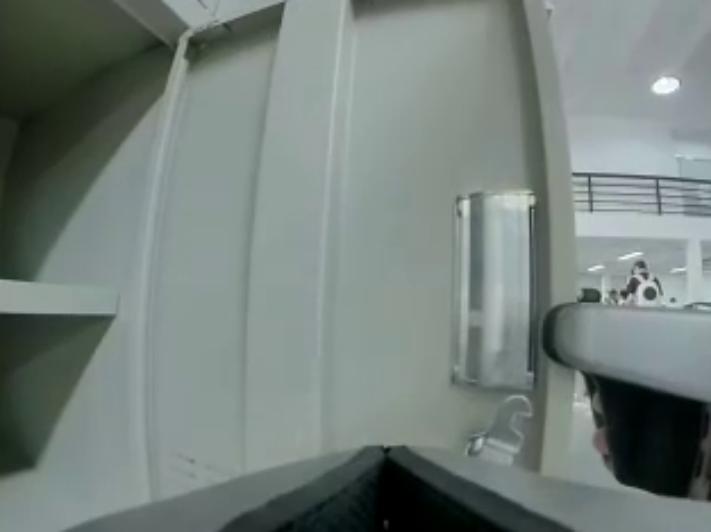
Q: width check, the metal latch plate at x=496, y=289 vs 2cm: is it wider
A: yes
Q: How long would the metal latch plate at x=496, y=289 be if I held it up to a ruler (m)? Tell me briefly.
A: From one end to the other, the metal latch plate at x=496, y=289 is roughly 0.09m.
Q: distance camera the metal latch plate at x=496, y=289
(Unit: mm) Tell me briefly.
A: Along the camera's viewing axis, the metal latch plate at x=496, y=289 is 144mm out.
